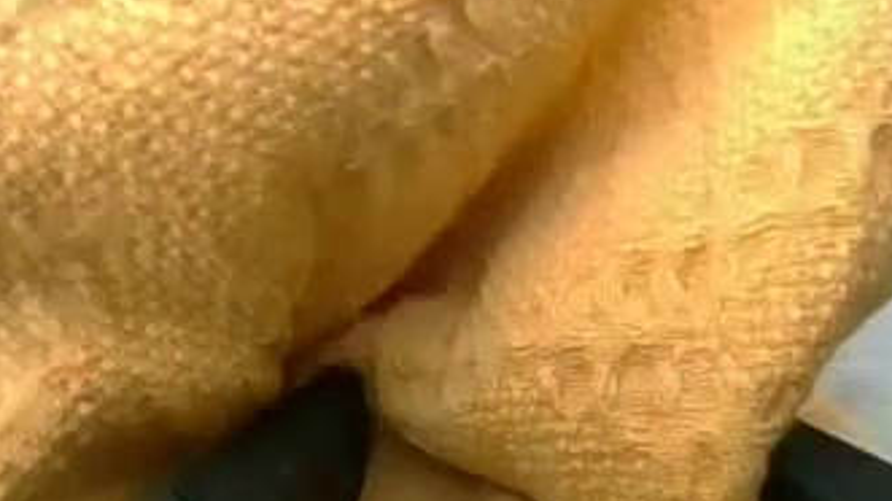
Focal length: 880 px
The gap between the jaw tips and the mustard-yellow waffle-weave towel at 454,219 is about 3 centimetres.
